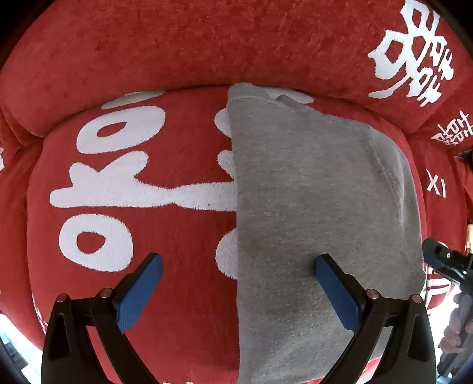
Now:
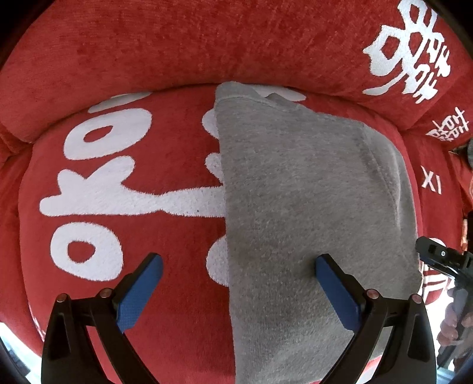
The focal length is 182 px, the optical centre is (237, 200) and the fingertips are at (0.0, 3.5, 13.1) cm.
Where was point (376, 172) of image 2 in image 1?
[381, 172]
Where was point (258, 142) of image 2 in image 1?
[268, 140]
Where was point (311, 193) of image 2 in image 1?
[318, 189]
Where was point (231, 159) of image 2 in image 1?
[243, 155]
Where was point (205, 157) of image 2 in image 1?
[217, 154]
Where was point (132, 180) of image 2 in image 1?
[145, 174]
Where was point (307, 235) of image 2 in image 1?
[314, 228]
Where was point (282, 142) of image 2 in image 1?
[291, 141]
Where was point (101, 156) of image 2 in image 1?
[115, 150]
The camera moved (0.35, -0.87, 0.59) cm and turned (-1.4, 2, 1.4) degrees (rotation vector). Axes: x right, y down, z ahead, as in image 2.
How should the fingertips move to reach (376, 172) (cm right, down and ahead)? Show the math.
Match in image 1: (381, 172)
Lens distortion: too large to triangulate
Estimated depth ~ 15.6 cm
Right of the camera ~ 15.4 cm
Down from the camera ~ -3.1 cm
Offset = (right, down, depth) - fingertips = (15.4, -3.1, 15.6) - (0.0, 3.5, 13.1) = (15.4, -6.6, 2.5) cm
Would closing now pinch that exact spot? no
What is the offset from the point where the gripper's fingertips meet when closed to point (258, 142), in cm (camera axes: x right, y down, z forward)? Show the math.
Match in image 1: (268, 140)
Lens distortion: small
Without the rotation = (268, 140) rotated by (1.4, -2, -1.4) degrees = (260, 135)
Shift in y = 135 - 142 = -7 px, too small to triangulate
Estimated depth ~ 14.2 cm
Right of the camera ~ 1.7 cm
Down from the camera ~ -4.7 cm
Offset = (right, down, depth) - fingertips = (1.7, -4.7, 14.2) - (0.0, 3.5, 13.1) = (1.7, -8.2, 1.1) cm
Would closing now pinch that exact spot? no
